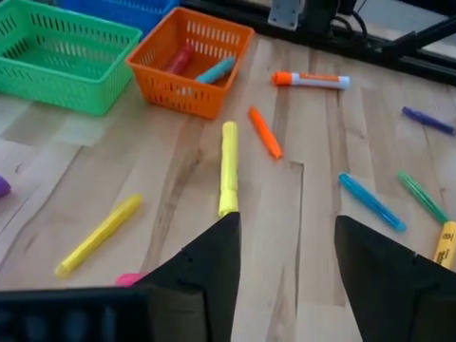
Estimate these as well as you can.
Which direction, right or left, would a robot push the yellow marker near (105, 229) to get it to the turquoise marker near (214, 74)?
Right.

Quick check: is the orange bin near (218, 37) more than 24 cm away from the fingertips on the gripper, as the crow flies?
Yes.

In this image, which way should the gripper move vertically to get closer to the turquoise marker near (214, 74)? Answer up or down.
Up.

